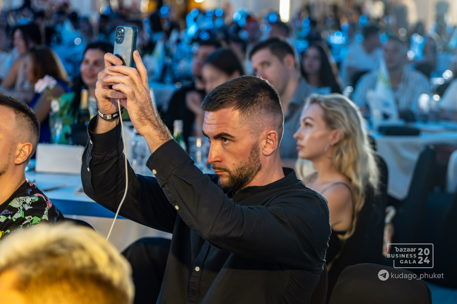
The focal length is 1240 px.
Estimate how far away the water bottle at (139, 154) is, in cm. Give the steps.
Edge pixels: (138, 133), (138, 173)
Real size: about 16.1 cm
Size in the image = 173 - 133 = 40 px
Distance from the camera = focal length * real size / size in the image = 1240 * 16.1 / 40 = 499.1 cm
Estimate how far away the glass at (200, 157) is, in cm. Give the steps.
Edge pixels: (200, 137), (204, 173)
Real size: about 15.7 cm
Size in the image = sqrt((204 - 200)^2 + (173 - 137)^2) = 36 px
Distance from the camera = focal length * real size / size in the image = 1240 * 15.7 / 36 = 540.8 cm
